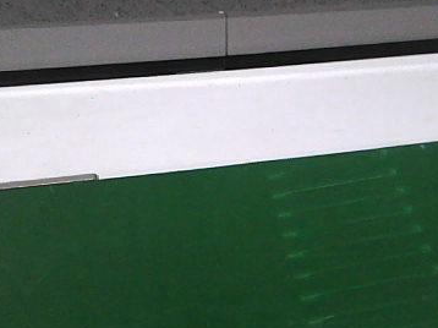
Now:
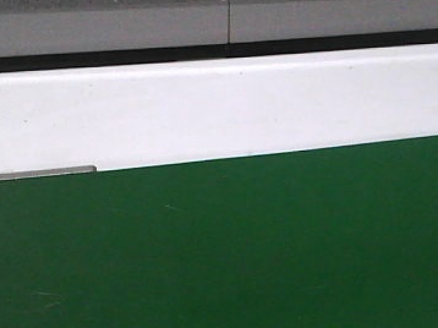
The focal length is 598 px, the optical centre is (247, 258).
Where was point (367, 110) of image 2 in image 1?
[363, 119]
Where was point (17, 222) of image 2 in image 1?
[22, 228]
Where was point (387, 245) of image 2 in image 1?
[382, 247]
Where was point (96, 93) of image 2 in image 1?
[97, 105]
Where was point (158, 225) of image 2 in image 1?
[158, 230]
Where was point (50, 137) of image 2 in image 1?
[53, 148]
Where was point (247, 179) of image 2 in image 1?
[245, 185]
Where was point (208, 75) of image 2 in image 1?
[207, 86]
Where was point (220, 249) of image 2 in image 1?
[219, 252]
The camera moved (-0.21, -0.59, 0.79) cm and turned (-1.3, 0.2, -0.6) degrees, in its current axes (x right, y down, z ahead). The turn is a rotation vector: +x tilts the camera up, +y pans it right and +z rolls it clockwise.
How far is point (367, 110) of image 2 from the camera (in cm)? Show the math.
Same point in image 1: (363, 119)
Lens distortion: small
Corrected for the turn = (363, 119) rotated by (1.3, -0.2, 0.6) degrees = (363, 106)
Disparity in x = 363 − 367 = -4 px, too small to triangulate
Depth by eye ≈ 49.7 cm
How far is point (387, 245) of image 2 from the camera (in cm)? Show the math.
Same point in image 1: (382, 247)
Lens distortion: small
Corrected for the turn = (382, 247) rotated by (1.3, -0.2, 0.6) degrees = (380, 235)
Disparity in y = 235 − 245 = -10 px
Pixels from centre = 235 − 258 = -23 px
Depth = (focal length × move down − pixels from centre × move ahead) / disparity = (598 × (-0.59) − (-23) × 0.79) / (-10) = (-352.82 − (-18.17)) / (-10) = -334.65 / (-10) = 33.5 cm
